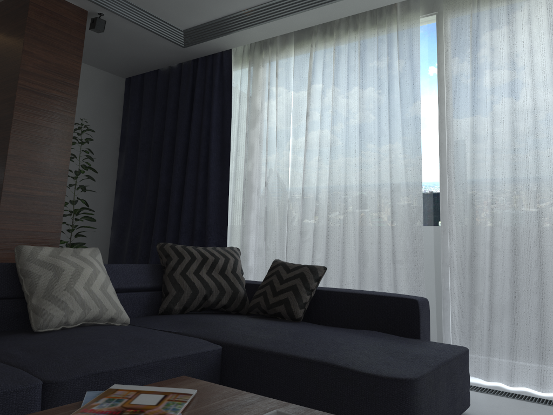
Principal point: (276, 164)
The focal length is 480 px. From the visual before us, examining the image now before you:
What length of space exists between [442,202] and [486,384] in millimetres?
1129

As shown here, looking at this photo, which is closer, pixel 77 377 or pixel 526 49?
pixel 77 377

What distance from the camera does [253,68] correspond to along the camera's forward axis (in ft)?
14.2

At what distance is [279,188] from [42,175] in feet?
5.87

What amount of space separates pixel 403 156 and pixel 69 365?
2498 millimetres

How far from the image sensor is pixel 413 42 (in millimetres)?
3489

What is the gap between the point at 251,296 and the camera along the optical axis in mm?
3153

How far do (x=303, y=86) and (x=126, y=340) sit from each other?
8.44 ft

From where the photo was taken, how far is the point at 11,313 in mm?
2230

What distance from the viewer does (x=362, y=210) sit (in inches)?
136

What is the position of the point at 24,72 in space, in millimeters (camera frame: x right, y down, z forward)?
(-1783, -656, 3377)

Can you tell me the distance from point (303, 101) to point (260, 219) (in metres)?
1.06

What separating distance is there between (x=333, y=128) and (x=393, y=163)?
0.58m

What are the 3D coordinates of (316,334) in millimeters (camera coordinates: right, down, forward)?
(191, 815, 2297)

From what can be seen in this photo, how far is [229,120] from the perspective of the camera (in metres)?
4.35

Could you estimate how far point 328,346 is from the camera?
2069mm

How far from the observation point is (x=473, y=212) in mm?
2957

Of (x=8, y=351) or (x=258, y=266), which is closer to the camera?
(x=8, y=351)

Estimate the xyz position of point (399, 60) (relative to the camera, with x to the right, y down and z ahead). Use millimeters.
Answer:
(906, -768, 3503)

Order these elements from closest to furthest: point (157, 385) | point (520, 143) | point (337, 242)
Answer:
point (157, 385) → point (520, 143) → point (337, 242)

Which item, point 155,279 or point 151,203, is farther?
point 151,203

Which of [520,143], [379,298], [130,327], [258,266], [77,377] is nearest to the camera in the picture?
[77,377]

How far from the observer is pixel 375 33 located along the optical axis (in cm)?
374
